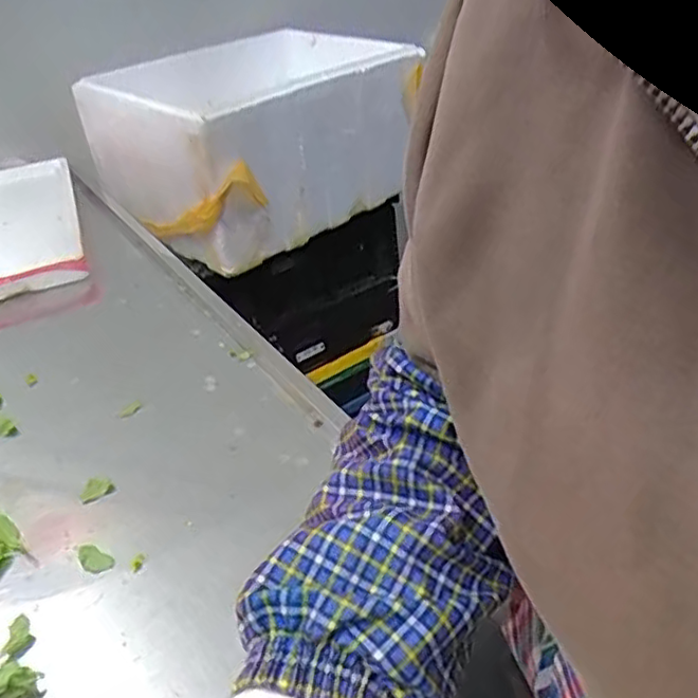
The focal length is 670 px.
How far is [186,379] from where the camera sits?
28.59 inches

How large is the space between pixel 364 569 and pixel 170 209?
1193mm

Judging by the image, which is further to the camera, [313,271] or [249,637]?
[313,271]

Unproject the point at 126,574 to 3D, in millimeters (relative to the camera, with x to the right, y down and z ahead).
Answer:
(-171, 173, 516)

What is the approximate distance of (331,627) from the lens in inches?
10.86

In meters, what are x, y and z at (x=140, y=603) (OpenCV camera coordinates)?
(-0.154, 0.187, 0.495)

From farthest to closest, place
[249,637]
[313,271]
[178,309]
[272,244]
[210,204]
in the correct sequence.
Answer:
[313,271] > [272,244] > [210,204] > [178,309] > [249,637]

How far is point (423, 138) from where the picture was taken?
0.876 feet

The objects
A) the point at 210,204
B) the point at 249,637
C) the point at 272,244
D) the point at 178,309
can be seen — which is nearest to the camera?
the point at 249,637

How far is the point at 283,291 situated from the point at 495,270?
52.73 inches

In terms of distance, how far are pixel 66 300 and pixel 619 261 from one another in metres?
0.94

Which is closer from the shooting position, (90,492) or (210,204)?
(90,492)

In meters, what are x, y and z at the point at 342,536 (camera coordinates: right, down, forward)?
(-0.003, 0.086, 0.310)

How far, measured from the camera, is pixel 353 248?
1.67 metres

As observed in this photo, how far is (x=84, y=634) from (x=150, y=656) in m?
0.06

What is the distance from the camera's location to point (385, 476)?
0.34 meters

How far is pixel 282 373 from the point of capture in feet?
2.35

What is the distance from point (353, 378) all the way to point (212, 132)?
78.4 cm

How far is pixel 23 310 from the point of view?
3.181ft

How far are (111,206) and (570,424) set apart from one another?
1263 mm

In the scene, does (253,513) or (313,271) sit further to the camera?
(313,271)

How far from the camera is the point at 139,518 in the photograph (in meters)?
0.57

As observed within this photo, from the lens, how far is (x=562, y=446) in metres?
0.21
